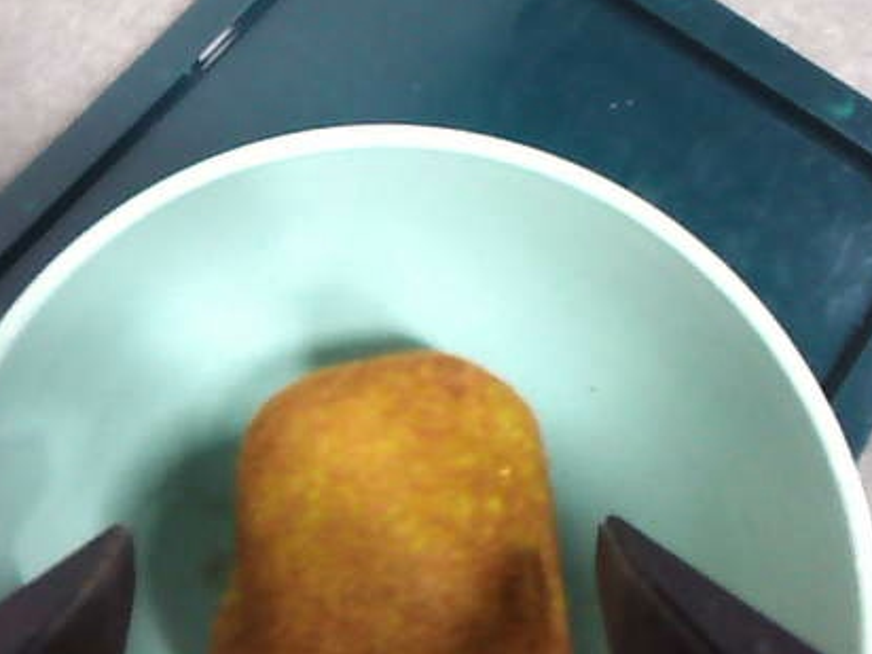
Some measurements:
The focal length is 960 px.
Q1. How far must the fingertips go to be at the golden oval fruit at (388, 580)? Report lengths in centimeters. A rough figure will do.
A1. Approximately 1 cm.

